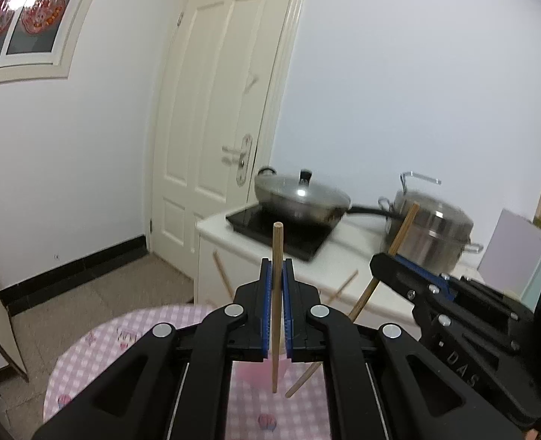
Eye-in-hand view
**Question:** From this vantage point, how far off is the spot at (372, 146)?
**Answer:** 80.2cm

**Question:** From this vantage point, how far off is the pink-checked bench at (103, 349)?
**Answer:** 28.1cm

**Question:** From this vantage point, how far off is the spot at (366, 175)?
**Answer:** 84.3cm

